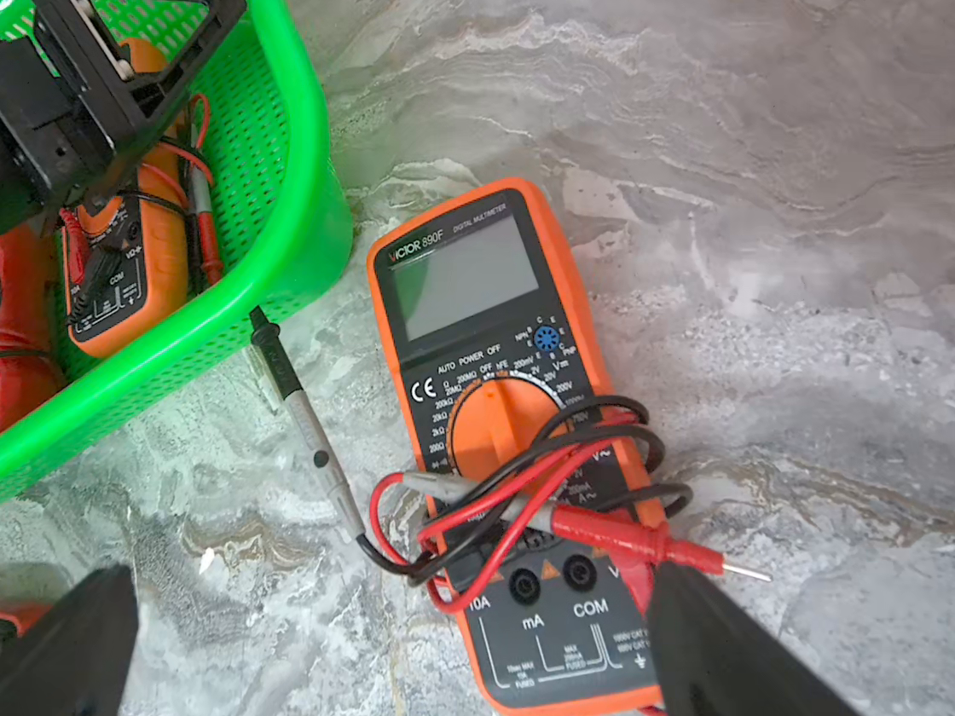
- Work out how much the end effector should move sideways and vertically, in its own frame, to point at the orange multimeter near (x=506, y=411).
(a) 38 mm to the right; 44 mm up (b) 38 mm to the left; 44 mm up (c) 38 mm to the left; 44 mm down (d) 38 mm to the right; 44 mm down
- (d) 38 mm to the right; 44 mm down
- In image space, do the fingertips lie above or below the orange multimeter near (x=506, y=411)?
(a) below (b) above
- (a) below
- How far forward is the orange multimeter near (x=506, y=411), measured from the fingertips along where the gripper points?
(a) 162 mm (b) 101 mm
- (b) 101 mm
